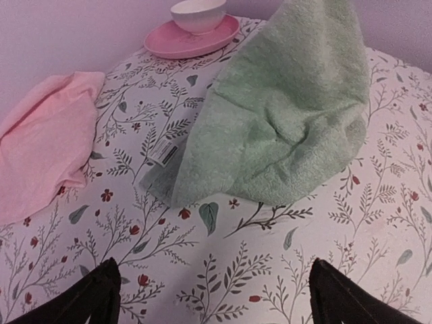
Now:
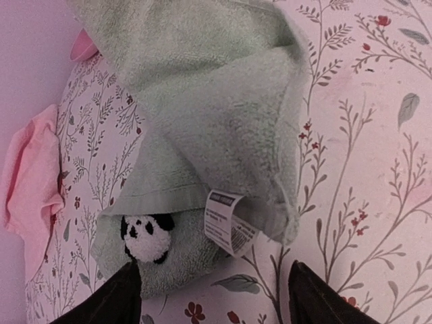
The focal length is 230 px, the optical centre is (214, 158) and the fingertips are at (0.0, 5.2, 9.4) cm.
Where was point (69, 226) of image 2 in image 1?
[83, 211]
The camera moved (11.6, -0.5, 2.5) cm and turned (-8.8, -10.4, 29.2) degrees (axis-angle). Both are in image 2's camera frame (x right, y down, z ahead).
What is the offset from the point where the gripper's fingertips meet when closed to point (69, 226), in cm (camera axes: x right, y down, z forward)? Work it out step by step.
In image 1: (83, 211)
Lens distortion: too large to triangulate
Depth by eye ≈ 24.7 cm
Right of the camera ≈ -18.6 cm
Down from the camera ≈ 8.7 cm
Offset = (right, down, depth) - fingertips = (-18.6, 8.7, 24.7) - (0.0, 5.2, 9.4) = (-18.6, 3.5, 15.3) cm
Between the fingers? no
